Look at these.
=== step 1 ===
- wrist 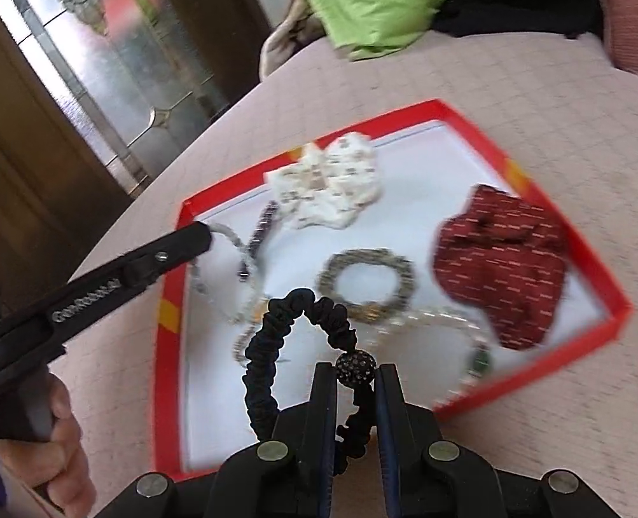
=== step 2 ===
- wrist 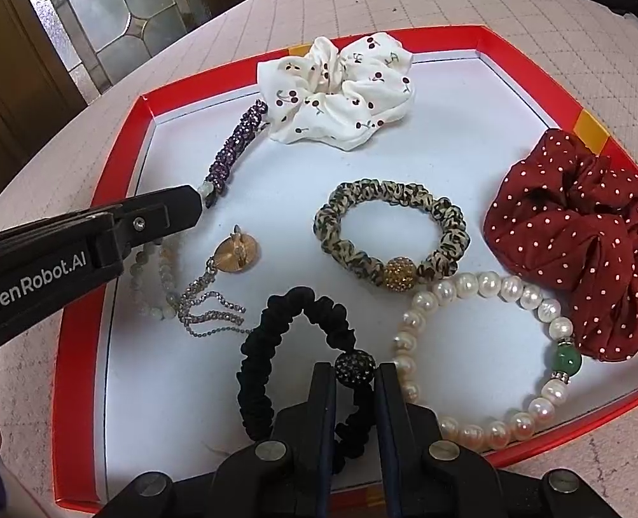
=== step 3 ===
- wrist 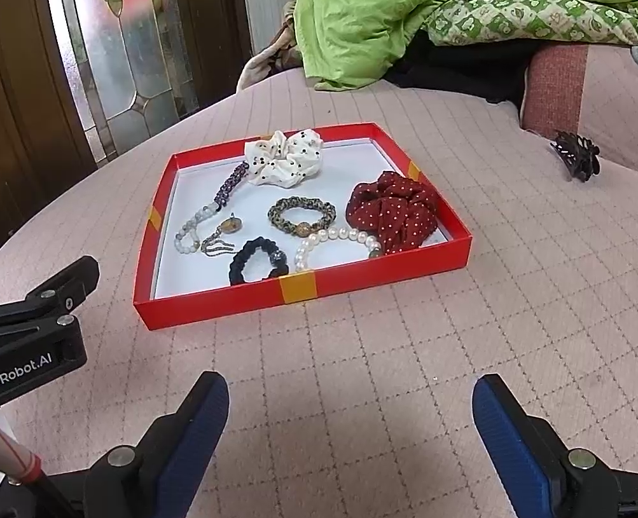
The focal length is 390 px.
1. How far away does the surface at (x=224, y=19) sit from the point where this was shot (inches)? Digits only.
39.0
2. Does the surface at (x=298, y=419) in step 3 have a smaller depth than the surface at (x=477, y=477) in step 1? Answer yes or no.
No.
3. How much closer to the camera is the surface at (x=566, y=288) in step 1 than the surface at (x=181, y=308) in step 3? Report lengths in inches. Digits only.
3.3
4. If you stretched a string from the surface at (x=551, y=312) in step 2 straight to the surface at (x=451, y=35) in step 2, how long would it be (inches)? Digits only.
8.7
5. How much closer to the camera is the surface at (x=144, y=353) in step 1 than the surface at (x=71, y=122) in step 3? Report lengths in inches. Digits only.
18.6
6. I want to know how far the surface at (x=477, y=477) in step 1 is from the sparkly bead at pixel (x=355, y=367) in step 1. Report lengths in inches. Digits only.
2.6
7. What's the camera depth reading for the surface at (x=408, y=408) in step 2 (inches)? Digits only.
3.6
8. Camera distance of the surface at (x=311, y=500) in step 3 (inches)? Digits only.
7.0
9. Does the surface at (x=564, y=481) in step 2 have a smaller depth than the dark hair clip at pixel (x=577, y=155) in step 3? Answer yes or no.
Yes.
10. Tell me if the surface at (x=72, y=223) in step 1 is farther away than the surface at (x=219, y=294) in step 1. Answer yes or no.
Yes.
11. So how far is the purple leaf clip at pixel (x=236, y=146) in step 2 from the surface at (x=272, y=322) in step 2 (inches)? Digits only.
4.3
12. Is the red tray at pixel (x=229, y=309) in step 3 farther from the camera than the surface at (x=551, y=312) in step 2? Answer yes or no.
Yes.
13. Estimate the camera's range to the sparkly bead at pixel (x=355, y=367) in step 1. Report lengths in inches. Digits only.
5.0
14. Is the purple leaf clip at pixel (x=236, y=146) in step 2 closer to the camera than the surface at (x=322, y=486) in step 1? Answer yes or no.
No.
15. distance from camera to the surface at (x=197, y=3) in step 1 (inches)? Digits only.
31.5
